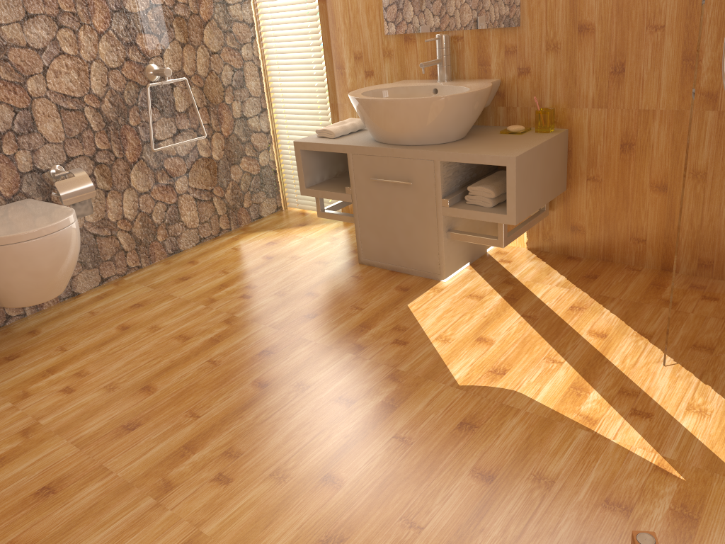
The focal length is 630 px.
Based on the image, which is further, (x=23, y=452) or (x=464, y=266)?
(x=464, y=266)

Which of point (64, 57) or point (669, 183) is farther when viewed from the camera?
point (64, 57)

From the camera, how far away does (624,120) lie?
2488mm

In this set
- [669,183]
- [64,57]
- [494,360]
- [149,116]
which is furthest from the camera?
[149,116]

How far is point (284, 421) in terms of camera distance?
75.1 inches

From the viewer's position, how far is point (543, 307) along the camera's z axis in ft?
7.93

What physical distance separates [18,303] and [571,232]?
231 cm

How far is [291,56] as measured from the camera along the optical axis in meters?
3.45

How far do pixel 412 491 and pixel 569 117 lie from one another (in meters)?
1.75

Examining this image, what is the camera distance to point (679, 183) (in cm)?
245

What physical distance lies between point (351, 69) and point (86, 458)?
2.24 m

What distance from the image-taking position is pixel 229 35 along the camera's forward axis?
11.0 ft

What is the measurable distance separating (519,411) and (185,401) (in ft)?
3.48

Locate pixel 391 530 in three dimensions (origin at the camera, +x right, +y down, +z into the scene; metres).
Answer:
(0.07, 0.61, 1.47)

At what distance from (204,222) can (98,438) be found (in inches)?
67.5

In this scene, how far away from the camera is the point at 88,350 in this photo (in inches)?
96.3

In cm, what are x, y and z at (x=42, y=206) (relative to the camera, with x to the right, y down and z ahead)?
(-129, -26, 253)

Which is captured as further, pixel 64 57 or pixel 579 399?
pixel 64 57

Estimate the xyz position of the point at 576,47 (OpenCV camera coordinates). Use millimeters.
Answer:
(852, -892, 2499)

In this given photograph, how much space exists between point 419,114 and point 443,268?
2.14 feet

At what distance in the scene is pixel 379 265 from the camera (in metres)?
2.92

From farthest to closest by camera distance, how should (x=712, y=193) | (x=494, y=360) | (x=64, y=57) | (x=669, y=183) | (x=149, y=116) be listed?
(x=149, y=116), (x=64, y=57), (x=669, y=183), (x=494, y=360), (x=712, y=193)

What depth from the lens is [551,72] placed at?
8.53ft
